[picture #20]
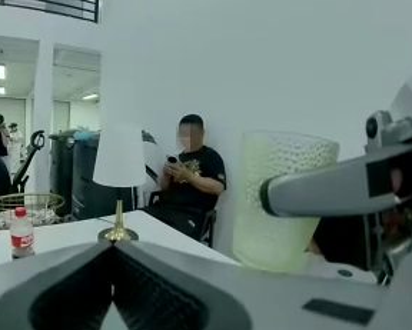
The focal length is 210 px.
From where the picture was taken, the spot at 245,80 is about 1.50 m away.
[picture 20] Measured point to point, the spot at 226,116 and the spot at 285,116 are 0.41 m apart.
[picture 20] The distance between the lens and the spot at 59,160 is 1.89 m.
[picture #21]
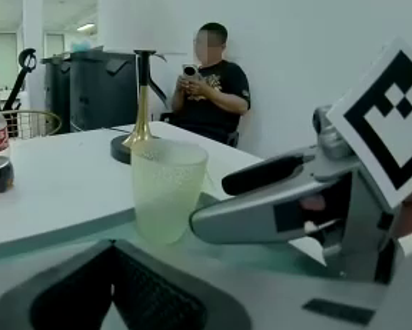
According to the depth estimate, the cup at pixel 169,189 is 0.20 m from the camera.
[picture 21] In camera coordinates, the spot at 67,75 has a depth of 1.56 m.
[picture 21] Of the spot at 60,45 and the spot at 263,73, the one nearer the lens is the spot at 263,73.
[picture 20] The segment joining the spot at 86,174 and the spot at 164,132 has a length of 0.84 m.
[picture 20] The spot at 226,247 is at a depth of 1.68 m.
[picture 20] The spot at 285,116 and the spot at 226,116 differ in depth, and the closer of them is the spot at 285,116.
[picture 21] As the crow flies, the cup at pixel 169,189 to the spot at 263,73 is 1.29 m.
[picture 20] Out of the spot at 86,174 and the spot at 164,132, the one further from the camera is the spot at 164,132.
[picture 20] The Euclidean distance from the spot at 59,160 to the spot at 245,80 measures 1.90 m.
